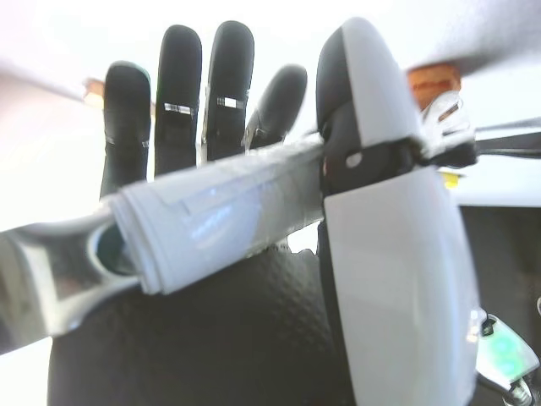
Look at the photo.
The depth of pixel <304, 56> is 178 mm.
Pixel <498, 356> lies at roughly 221 mm from the camera.
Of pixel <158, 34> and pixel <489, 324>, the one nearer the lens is pixel <158, 34>.
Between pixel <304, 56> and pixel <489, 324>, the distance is 264 mm.
